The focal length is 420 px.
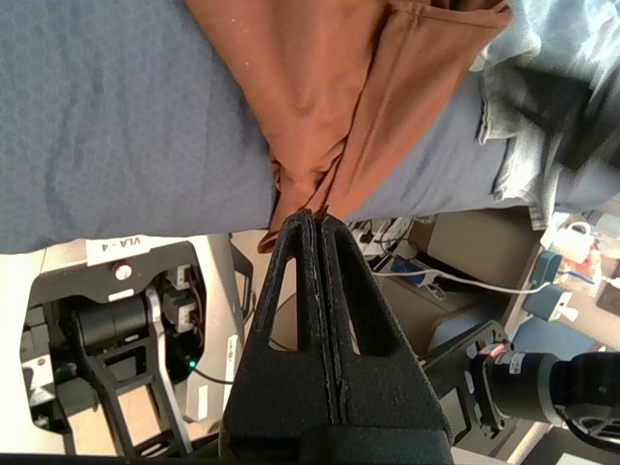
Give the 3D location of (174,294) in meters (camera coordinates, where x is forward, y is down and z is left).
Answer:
(0.770, 0.118, 0.259)

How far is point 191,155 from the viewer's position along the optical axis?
266 millimetres

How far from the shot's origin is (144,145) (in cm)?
24.0

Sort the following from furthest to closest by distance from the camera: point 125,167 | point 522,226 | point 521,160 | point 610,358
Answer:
point 522,226, point 521,160, point 610,358, point 125,167

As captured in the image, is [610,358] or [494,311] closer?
[610,358]

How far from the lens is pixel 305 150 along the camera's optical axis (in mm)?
299

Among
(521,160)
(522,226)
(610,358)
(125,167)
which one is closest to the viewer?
(125,167)

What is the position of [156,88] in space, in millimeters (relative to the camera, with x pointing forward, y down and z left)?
(229, -81, 87)

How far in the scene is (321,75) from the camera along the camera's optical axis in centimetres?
27.4

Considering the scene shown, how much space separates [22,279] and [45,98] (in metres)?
0.44

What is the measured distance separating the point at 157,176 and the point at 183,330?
59.6cm

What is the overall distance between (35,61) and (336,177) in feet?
0.70

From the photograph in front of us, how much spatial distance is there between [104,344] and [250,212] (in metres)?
0.50

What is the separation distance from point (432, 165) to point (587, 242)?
3.143ft

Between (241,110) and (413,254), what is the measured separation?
1431 mm

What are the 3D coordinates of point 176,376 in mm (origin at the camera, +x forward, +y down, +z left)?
(790, 282, 262)

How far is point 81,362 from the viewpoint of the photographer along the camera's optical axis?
0.67 meters

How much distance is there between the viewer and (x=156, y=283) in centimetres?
74.4

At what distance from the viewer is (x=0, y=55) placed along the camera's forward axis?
172 mm

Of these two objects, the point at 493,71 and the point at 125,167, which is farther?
the point at 493,71

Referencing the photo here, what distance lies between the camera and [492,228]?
136.6cm

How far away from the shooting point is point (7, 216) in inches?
8.37

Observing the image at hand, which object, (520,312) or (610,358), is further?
(520,312)
